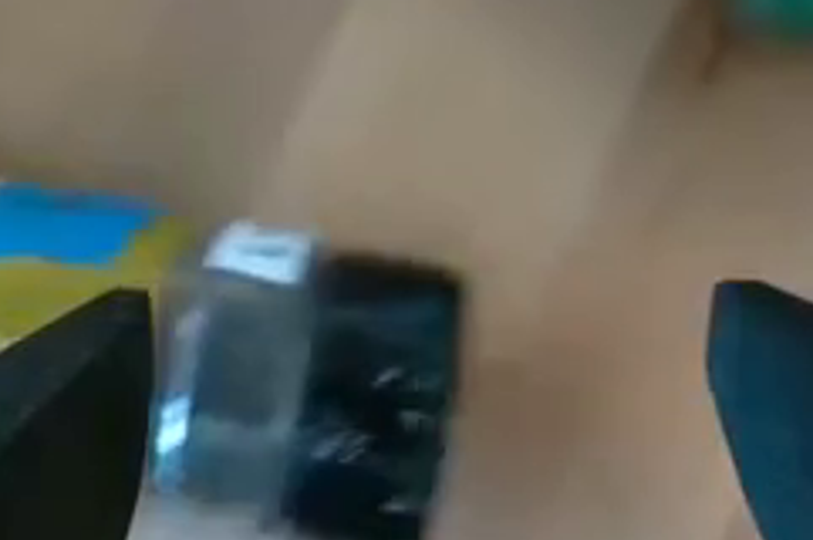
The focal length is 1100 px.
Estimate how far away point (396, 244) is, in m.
0.188
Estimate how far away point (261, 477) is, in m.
0.140
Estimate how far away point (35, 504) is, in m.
0.075
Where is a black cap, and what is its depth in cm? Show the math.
Pixel: (382, 389)
Endpoints: (303, 394), (450, 414)
Size in the image = sqrt((450 - 303)^2 + (414 - 394)^2) = 148 px
Real size ≈ 1.9 cm
Depth = focal length * real size / size in the image = 1100 * 1.9 / 148 = 14.1 cm
